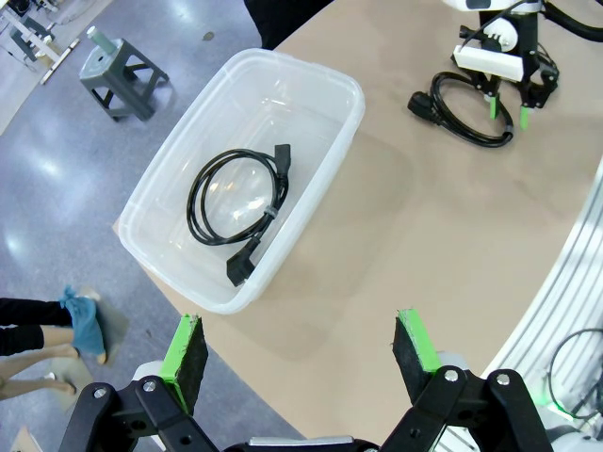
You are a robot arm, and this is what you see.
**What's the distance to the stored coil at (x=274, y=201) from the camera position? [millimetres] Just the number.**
451

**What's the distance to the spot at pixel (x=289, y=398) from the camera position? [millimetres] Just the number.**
429

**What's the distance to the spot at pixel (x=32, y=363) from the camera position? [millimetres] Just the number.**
1234

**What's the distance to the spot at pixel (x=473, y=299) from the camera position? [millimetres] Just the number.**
417

